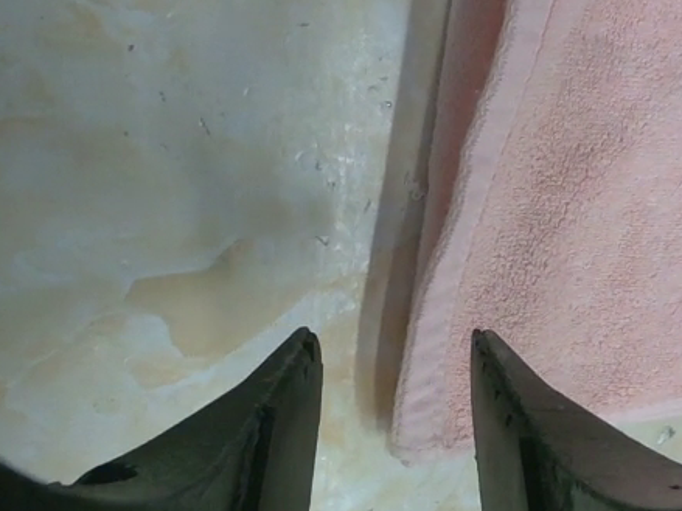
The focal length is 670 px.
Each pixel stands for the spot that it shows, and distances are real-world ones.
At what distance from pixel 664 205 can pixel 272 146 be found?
134 millimetres

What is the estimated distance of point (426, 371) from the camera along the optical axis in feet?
0.623

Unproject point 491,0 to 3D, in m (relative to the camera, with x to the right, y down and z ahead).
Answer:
(0.038, -0.064, 0.165)

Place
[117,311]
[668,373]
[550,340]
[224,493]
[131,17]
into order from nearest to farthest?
[224,493], [131,17], [117,311], [550,340], [668,373]

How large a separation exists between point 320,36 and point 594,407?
0.163 metres

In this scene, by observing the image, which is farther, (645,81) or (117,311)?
(645,81)

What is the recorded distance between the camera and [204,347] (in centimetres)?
17.2

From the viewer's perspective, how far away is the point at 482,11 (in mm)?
165

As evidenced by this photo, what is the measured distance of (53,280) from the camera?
15.3 centimetres

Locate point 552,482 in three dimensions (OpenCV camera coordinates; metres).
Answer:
(0.023, 0.025, 0.072)

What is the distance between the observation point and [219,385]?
17.8 centimetres

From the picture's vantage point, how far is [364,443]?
20.4cm

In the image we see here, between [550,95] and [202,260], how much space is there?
103mm

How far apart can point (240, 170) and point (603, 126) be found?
0.354 ft

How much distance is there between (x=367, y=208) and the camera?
0.175m

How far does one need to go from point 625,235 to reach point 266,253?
0.119m

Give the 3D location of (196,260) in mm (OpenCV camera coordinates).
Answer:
(-34, 1, 163)

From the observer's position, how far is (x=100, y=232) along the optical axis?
0.501 ft

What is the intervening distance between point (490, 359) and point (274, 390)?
0.041 meters

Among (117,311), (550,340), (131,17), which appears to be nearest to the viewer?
(131,17)

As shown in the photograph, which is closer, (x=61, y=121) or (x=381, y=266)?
(x=61, y=121)

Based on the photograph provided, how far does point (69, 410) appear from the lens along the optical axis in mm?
165

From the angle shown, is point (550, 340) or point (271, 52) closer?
point (271, 52)
